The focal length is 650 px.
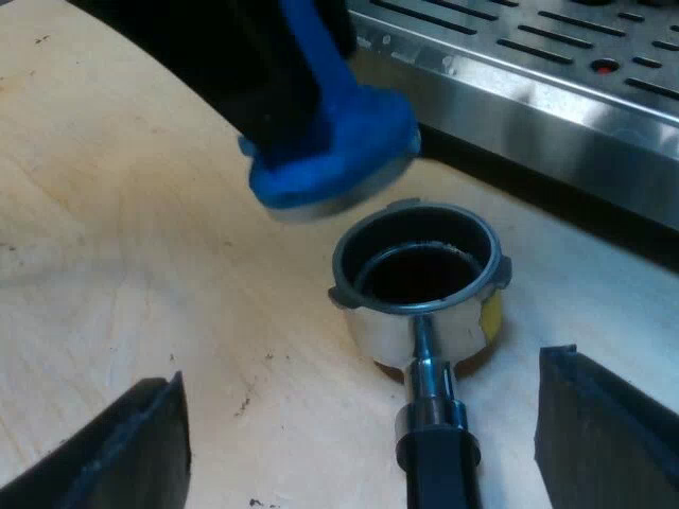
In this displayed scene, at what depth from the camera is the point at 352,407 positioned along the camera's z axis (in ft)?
0.769

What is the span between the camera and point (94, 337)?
27.5 cm

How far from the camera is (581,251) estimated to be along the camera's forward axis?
0.272 m

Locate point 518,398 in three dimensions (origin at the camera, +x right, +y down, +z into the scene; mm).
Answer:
(59, 47, 229)

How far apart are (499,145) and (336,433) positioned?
141 mm

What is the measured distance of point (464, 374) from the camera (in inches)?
9.38

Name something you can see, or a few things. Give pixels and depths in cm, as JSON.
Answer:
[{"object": "wooden table", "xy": [127, 212], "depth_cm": 33.1}, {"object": "dark handle", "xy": [435, 467], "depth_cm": 19.0}]

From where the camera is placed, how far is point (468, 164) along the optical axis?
1.058ft

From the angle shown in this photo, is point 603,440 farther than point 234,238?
No

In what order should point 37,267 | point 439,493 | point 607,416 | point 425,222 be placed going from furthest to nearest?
point 37,267 > point 425,222 > point 439,493 > point 607,416

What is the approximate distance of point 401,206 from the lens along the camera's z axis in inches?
9.86

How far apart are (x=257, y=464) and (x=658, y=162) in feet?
0.585

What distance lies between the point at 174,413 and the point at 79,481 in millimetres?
29

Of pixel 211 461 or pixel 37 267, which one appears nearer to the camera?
pixel 211 461

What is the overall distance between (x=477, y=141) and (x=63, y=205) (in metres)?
0.215

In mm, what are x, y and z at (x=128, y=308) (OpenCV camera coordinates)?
(-96, 18, 284)

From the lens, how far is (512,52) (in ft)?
0.922

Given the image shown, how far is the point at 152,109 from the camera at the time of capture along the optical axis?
1.310ft
